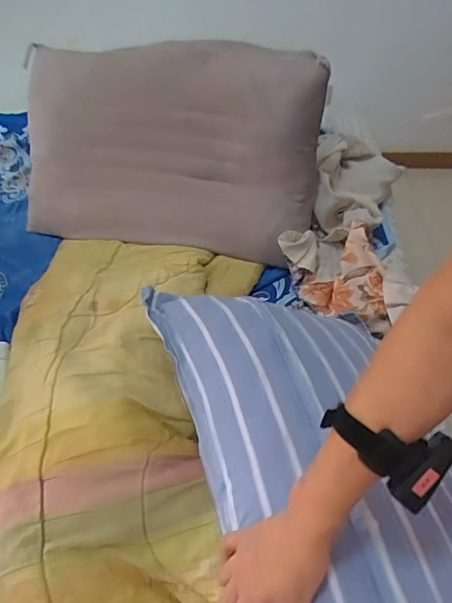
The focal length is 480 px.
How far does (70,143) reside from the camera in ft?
3.658

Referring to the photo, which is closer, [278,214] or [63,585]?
[63,585]

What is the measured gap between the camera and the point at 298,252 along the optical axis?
39.89 inches

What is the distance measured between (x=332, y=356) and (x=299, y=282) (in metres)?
0.284

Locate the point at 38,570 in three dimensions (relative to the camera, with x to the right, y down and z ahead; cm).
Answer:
(-22.9, 32.9, 59.0)

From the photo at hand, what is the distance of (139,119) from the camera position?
1.001 metres

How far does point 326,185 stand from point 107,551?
80.1cm

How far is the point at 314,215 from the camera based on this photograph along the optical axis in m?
1.064

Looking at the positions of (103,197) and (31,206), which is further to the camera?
(31,206)

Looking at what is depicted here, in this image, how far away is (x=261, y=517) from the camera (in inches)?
19.42

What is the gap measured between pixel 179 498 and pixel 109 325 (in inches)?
14.72

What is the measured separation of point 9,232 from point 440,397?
1100 millimetres

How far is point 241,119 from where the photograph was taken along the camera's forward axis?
3.138ft

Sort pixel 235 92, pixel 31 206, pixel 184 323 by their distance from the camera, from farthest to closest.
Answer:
pixel 31 206, pixel 235 92, pixel 184 323

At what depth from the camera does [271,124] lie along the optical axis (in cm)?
95.5

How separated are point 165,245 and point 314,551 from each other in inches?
30.30

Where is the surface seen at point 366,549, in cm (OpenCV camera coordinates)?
(13.0, 23.0, 44.9)

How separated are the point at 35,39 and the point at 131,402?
2.929 ft

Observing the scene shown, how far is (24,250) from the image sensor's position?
3.736 feet

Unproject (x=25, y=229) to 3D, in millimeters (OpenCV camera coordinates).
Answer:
(-496, -179, 1195)

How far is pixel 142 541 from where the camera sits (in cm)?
63.0

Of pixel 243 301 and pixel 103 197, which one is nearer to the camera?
pixel 243 301

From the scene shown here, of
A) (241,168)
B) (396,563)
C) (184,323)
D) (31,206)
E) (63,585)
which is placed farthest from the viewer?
(31,206)
